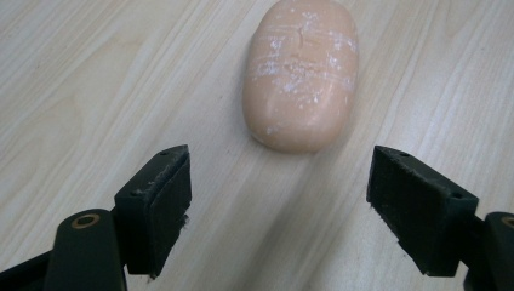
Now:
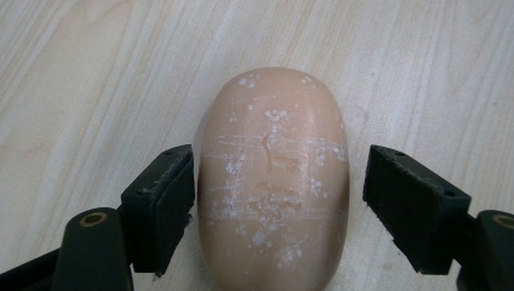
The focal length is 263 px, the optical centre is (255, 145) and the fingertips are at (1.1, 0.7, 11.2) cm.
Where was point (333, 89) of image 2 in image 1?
[353, 14]
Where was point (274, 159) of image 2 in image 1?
[305, 40]
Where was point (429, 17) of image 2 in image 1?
out of view
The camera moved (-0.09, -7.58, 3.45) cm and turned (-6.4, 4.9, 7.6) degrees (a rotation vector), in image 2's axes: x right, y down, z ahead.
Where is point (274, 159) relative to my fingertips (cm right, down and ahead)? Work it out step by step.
Same point in image 1: (305, 40)
Lens distortion: small
With the camera's turn undone = (305, 40) rotated by (6.4, -4.9, -7.6) degrees = (267, 1)
Parallax in y = 1 - 159 = -158 px
Pixels from centre = 1 - 145 = -144 px
Depth = (focal length · move down - pixels from centre · move ahead) / parallax = (263 · (-7.58) - (-144) · 3.45) / (-158) = (-1993.54 - (-496.8)) / (-158) = -1496.74 / (-158) = 9.5 cm
Right of the camera = (x - centre x) · depth / focal length = (274 - 255) · 9.5 / 263 = 0.7 cm
Down from the camera = (y - centre y) · depth / focal length = (159 - 145) · 9.5 / 263 = 0.5 cm
Offset = (right, down, depth) - fingertips = (0.7, 0.5, 9.5) - (1.1, 0.7, 11.2) = (-0.4, -0.2, -1.7) cm
Is that point where the fingertips would close? yes
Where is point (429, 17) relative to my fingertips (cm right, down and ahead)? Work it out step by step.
Same point in image 1: out of view, so can't triangulate
Depth by eye ≈ 13.2 cm
Right of the camera = (x - centre x) · depth / focal length = (429 - 255) · 13.2 / 263 = 8.7 cm
Down from the camera = (y - centre y) · depth / focal length = (17 - 145) · 13.2 / 263 = -6.4 cm
Offset = (right, down, depth) - fingertips = (8.7, -6.4, 13.2) - (1.1, 0.7, 11.2) = (7.6, -7.1, 2.0) cm
Is that point where the fingertips would close? no
